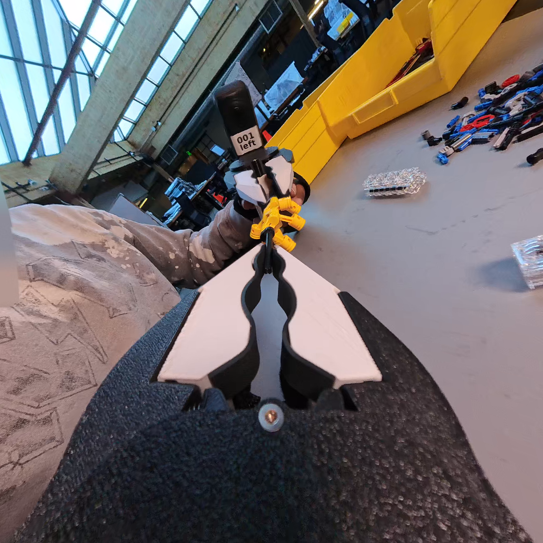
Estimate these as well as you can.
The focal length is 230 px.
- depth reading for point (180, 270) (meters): 0.46
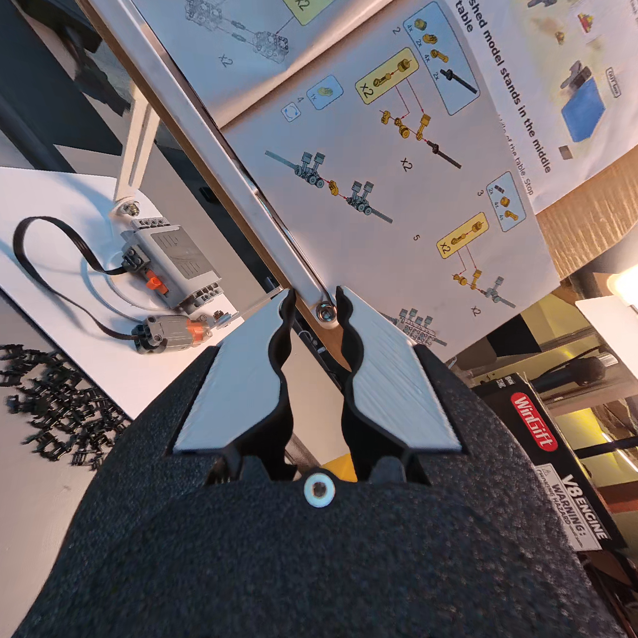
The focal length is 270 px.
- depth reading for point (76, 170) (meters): 0.25
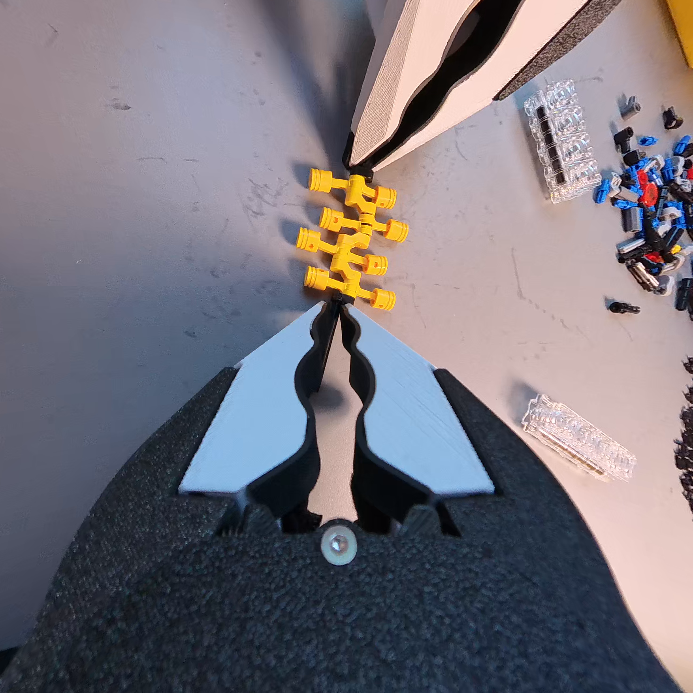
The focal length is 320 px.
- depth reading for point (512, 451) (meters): 0.07
